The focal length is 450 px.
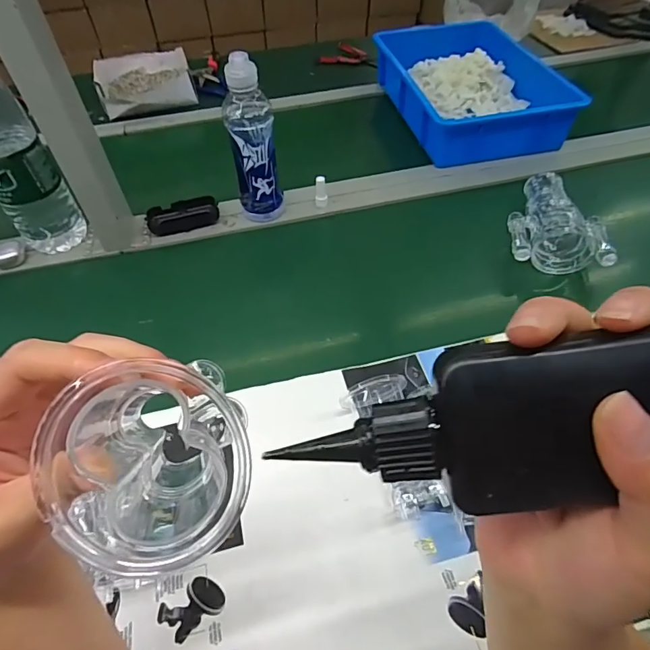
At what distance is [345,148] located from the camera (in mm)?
1055

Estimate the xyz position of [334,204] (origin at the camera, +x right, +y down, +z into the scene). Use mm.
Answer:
(15, -200, 754)

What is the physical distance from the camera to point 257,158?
2.149 ft

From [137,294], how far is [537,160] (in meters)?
0.747

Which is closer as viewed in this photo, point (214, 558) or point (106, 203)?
point (214, 558)

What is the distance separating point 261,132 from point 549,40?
39.56 inches

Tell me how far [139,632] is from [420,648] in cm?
23.1

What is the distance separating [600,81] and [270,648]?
5.105ft

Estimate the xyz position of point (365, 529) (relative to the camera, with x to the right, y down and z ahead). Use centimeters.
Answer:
(3.8, 18.8, 41.7)

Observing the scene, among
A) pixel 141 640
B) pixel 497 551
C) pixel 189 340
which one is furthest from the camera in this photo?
pixel 189 340

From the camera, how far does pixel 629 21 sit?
1151 millimetres

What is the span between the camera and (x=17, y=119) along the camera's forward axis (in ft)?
1.965

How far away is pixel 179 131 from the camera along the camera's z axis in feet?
3.254

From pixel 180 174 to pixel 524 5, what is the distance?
0.908 metres

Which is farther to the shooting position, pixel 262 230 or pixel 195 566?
pixel 262 230

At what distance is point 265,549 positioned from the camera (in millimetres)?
414

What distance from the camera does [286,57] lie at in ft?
3.731

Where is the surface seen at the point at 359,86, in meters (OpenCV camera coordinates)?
(0.082, -0.576, 1.097)

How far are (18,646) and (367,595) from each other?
0.258m

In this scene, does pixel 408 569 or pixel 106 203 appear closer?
pixel 408 569

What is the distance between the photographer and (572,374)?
0.431 ft

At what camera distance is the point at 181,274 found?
75.0 centimetres

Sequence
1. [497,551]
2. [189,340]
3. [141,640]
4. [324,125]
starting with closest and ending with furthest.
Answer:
1. [497,551]
2. [141,640]
3. [189,340]
4. [324,125]
